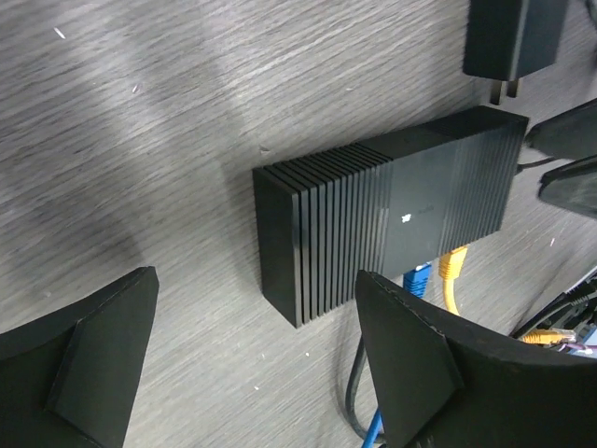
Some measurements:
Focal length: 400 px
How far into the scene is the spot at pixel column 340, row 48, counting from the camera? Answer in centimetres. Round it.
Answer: 16 centimetres
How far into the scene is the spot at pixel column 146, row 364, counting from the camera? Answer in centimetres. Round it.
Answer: 17 centimetres
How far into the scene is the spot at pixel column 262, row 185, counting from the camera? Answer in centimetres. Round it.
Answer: 16 centimetres
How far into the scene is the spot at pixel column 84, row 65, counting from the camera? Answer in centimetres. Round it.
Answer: 11 centimetres
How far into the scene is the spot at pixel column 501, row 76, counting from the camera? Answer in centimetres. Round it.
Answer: 19 centimetres
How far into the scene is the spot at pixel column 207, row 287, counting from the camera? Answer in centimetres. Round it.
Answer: 17 centimetres
